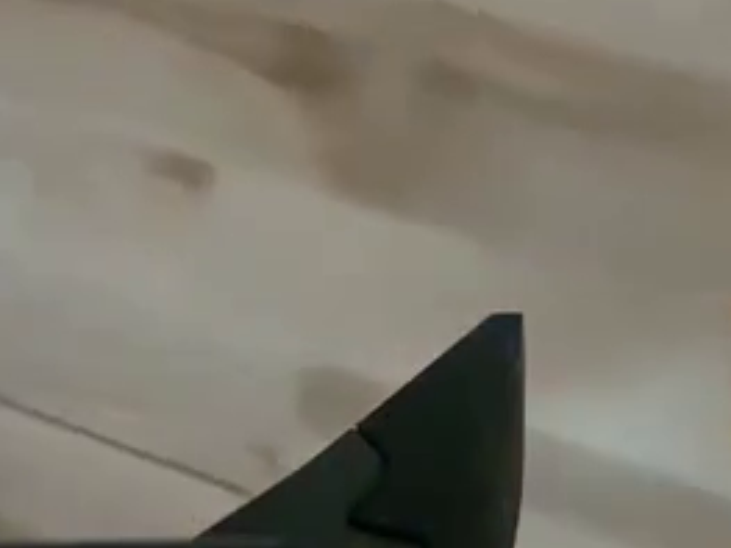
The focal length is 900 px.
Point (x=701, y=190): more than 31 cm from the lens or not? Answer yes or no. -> no
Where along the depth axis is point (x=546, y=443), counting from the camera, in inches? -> Around 9.4 in.
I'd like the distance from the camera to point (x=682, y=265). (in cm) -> Close to 22.1 cm.
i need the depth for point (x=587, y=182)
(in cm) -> Around 23.0 cm.
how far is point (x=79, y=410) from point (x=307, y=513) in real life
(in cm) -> Somewhere around 24.6 cm.
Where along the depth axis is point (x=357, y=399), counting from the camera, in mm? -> 260 mm or so.
